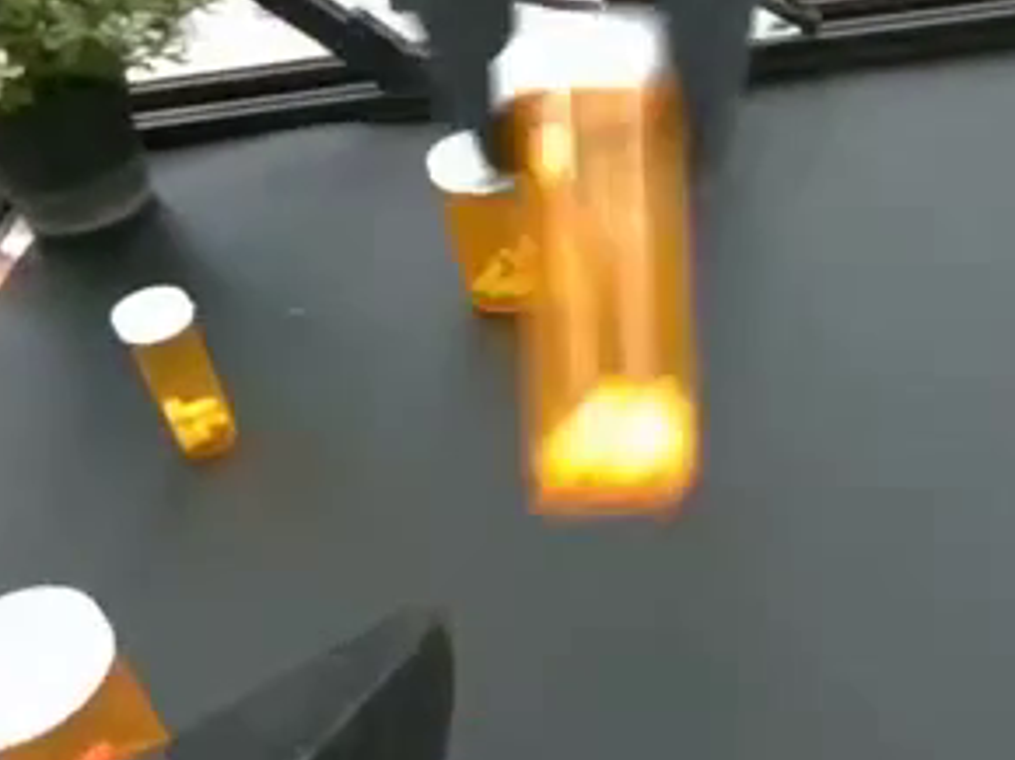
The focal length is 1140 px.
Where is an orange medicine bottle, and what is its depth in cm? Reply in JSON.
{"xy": [589, 82], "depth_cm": 14.7}
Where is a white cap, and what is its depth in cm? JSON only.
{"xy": [12, 670], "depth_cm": 27.6}
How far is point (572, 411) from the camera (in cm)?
15.6
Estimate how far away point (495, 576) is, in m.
0.38
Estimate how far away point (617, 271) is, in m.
0.15
